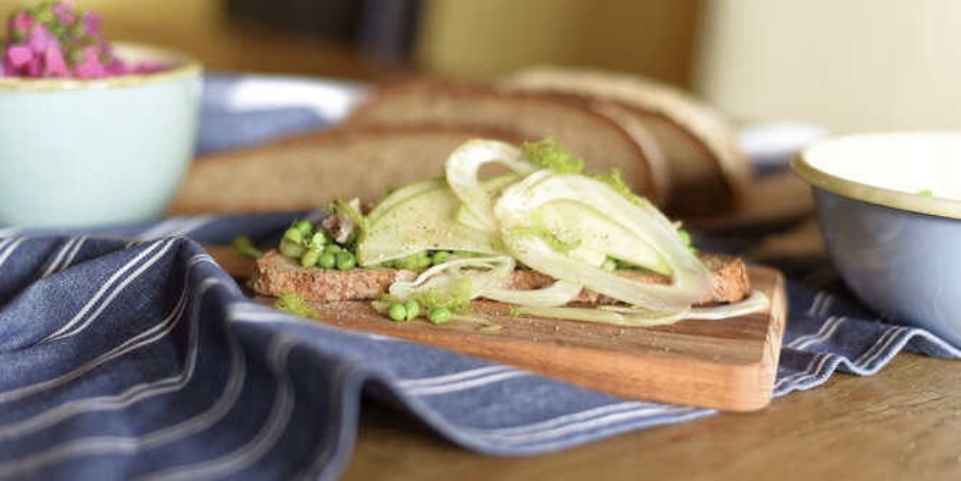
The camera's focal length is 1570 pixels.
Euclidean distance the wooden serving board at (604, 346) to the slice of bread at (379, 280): 2.9in.
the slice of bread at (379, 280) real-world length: 5.8in.
